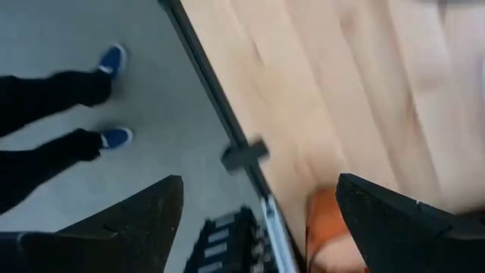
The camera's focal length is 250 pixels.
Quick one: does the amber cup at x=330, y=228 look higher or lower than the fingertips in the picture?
Lower.

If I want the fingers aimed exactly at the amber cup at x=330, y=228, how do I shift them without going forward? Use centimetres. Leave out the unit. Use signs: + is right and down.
(8.0, 11.6)

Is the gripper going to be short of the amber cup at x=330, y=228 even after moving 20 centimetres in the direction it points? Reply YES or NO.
NO.

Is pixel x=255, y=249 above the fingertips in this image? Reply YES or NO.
NO.

